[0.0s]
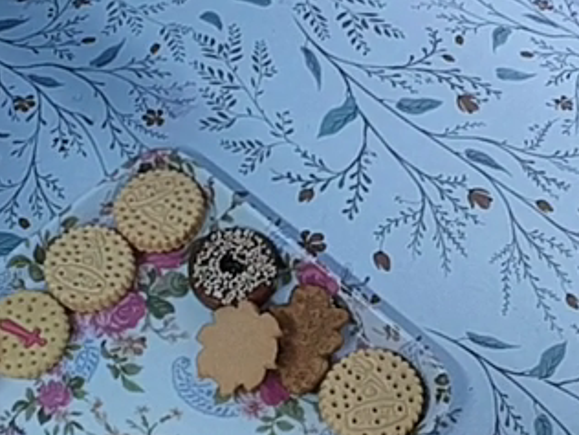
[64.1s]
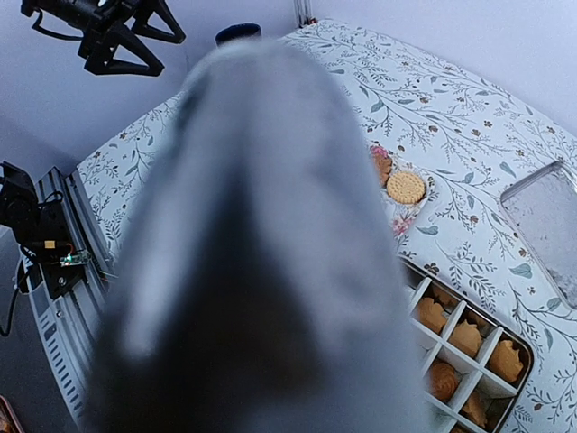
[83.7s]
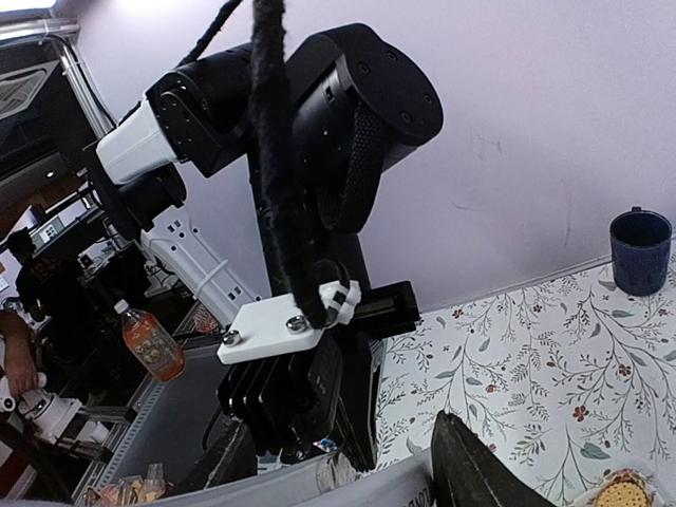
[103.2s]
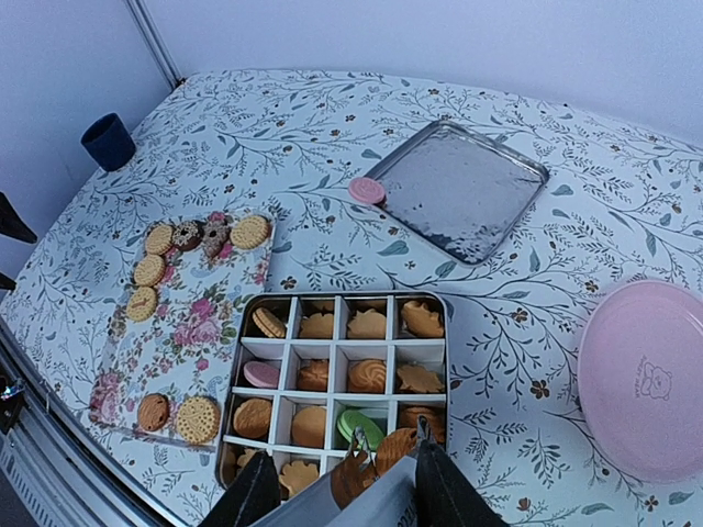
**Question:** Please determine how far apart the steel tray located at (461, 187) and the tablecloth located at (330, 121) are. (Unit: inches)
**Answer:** 9.6 in

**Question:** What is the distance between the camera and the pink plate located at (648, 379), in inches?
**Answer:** 10.5 in

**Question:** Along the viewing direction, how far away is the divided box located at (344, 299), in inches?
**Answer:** 13.0 in

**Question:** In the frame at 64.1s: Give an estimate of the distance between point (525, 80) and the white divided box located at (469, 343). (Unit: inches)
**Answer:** 20.0 in

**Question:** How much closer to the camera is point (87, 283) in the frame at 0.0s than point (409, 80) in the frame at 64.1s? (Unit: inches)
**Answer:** 8.0 in

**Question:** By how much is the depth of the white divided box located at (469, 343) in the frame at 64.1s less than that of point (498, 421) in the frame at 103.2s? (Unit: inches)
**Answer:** 2.2 in

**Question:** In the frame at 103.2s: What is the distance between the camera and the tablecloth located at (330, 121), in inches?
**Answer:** 21.9 in

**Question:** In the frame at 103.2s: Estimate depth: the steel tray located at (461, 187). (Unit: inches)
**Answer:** 16.9 in

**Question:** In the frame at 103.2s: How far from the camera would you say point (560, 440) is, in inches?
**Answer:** 10.5 in

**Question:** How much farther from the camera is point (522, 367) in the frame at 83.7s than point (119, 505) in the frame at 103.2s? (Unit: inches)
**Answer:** 3.8 in

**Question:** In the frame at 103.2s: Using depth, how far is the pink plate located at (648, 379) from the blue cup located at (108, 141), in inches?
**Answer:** 33.9 in

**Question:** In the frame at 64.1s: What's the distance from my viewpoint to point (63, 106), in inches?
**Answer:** 18.1 in

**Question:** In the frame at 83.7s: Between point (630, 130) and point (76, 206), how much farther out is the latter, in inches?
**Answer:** 110.7 in

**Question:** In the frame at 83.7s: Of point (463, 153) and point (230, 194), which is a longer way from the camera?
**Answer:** point (230, 194)

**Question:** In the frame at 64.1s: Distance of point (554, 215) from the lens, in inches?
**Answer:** 12.3 in

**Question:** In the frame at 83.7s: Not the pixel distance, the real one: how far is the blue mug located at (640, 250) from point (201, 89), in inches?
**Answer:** 18.5 in

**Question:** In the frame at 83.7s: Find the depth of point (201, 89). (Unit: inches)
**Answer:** 6.8 in

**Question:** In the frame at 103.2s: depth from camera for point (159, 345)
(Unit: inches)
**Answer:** 15.2 in

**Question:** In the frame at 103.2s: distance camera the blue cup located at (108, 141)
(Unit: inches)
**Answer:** 22.4 in

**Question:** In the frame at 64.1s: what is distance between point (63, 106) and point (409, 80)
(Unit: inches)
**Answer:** 26.1 in

